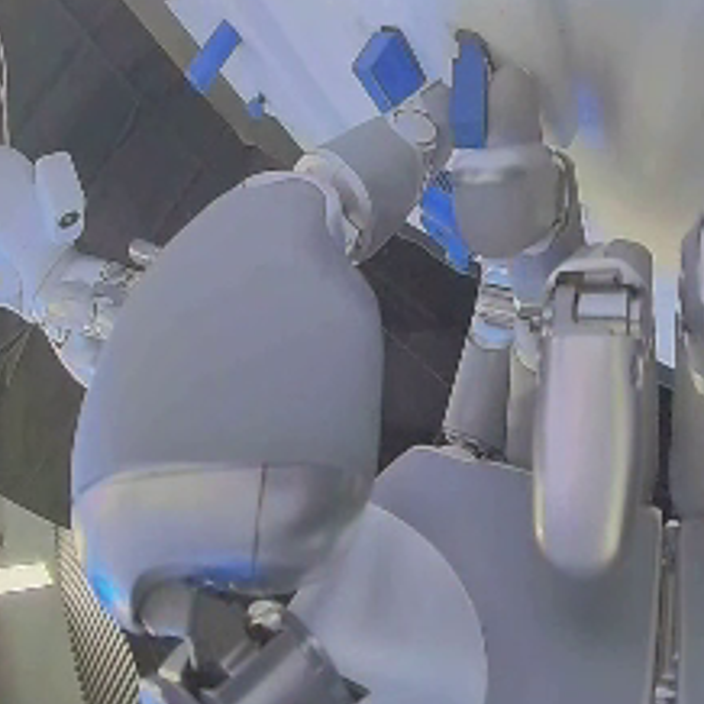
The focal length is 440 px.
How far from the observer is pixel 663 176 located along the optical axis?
0.105m

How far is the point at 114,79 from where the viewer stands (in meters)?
0.916

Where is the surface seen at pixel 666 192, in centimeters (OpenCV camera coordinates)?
(9.8, -3.5, 11.0)

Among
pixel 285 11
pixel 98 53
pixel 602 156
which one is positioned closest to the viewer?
pixel 602 156

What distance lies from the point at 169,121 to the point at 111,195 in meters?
0.214

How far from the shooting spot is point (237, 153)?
115.6 centimetres

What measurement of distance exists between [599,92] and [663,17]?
32 mm

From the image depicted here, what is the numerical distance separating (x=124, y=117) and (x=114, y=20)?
192 millimetres

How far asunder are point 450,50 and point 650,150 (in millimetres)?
67

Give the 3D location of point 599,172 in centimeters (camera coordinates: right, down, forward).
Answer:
(8.3, -4.5, 12.6)

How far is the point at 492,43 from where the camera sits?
0.341ft

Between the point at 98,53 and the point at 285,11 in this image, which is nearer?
the point at 285,11

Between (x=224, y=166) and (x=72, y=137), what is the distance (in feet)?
1.342

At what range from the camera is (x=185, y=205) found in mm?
1137

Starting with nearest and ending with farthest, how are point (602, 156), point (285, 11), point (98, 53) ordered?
point (602, 156)
point (285, 11)
point (98, 53)

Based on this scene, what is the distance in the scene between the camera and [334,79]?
206mm

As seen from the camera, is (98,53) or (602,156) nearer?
(602,156)

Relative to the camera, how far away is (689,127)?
85mm

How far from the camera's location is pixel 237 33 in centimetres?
22.7

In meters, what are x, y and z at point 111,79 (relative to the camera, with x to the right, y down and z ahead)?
(-0.610, -0.484, 0.911)

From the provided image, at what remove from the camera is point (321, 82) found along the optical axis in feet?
0.724
